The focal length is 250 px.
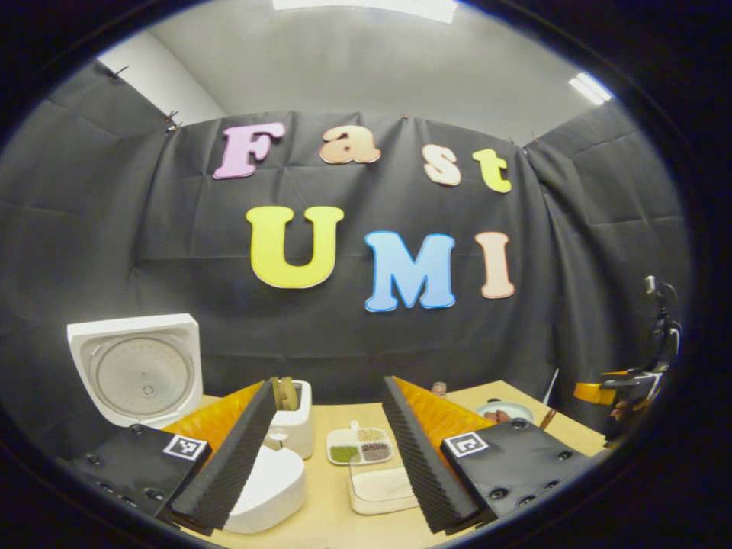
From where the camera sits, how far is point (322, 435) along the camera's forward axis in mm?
547

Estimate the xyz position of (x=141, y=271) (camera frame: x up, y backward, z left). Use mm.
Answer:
(17, -656, 876)

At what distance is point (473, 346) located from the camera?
0.91 m

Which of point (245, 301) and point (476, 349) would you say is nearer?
point (245, 301)

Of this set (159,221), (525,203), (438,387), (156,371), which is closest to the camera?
(156,371)

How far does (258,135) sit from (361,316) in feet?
3.12

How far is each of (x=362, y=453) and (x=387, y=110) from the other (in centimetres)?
268.4

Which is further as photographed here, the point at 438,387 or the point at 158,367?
the point at 438,387

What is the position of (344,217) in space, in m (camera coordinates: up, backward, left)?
(0.231, -0.846, 0.073)

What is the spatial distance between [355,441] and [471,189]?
3.710ft

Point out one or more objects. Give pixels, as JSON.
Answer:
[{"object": "shallow white tray", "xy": [380, 488]}, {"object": "white rice cooker", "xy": [274, 488]}]

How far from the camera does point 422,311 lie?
0.88 m

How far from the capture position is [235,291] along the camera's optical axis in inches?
29.71

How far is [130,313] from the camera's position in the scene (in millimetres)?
589

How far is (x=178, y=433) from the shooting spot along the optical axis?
0.06 meters

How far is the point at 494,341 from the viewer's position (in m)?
0.92

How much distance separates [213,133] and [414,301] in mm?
1189

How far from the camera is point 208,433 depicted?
66 mm
